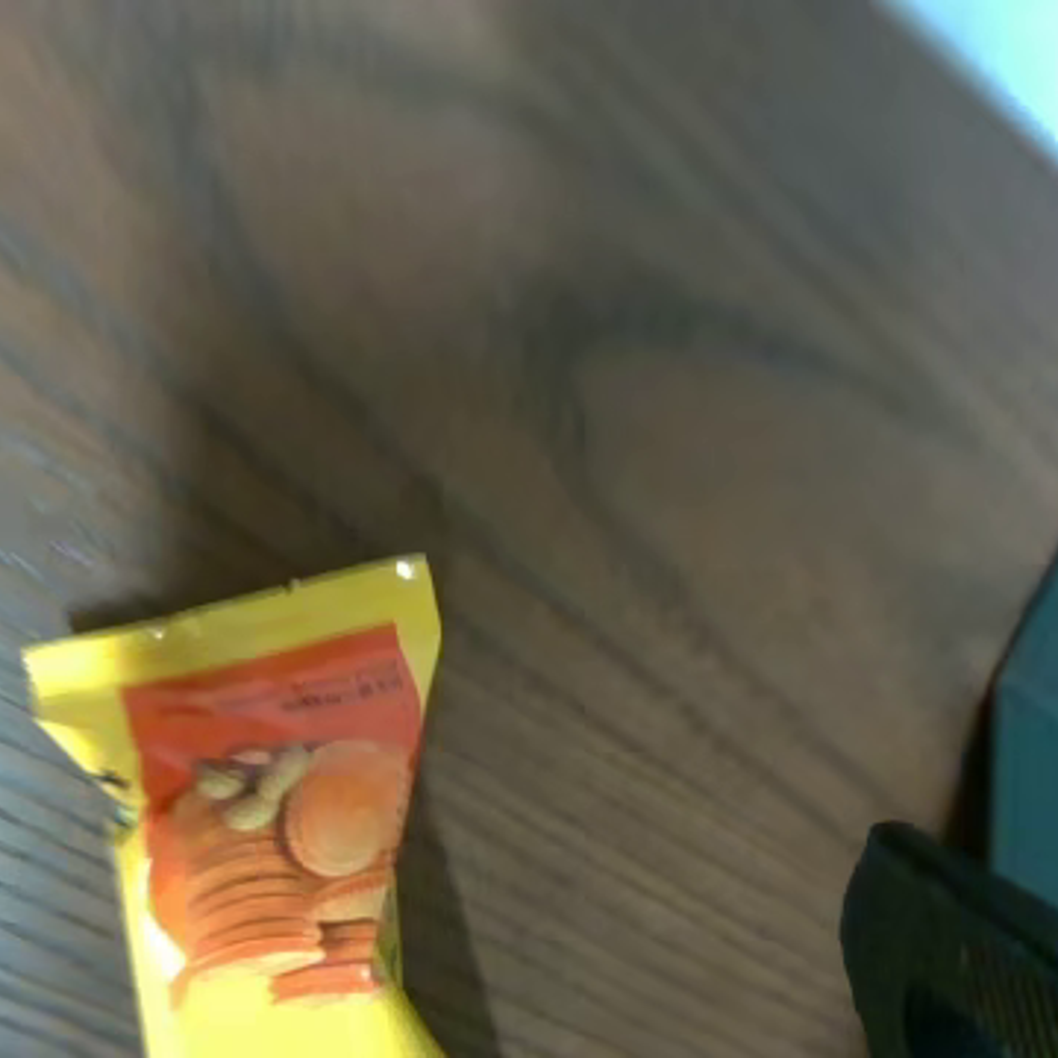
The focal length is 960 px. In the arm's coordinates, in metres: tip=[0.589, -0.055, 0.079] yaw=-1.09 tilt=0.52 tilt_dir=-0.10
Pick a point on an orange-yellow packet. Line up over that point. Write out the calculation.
Orange-yellow packet: at (236, 706)
Spot straight below the gripper: (289, 735)
Offset right in the picture ≈ -0.008 m
Offset up in the picture ≈ 0.004 m
Picture right, in the arm's axes = (cos(yaw), sin(yaw)) = (cos(-1.09), sin(-1.09)) = (0.462, -0.887)
Picture up, in the arm's axes = (-sin(yaw), cos(yaw)) = (0.887, 0.462)
Move = offset right * picture right + offset up * picture up = -0.008 * (0.462, -0.887) + 0.004 * (0.887, 0.462) = (0.000, 0.009) m
Goal = tip + move = (0.589, -0.055) + (0.000, 0.009) = (0.589, -0.046) m
Distance to move = sqrt(0.000^2 + 0.009^2) = 0.009 m
Lined up already (within 0.02 m)? 0.009 < 0.02, so yes
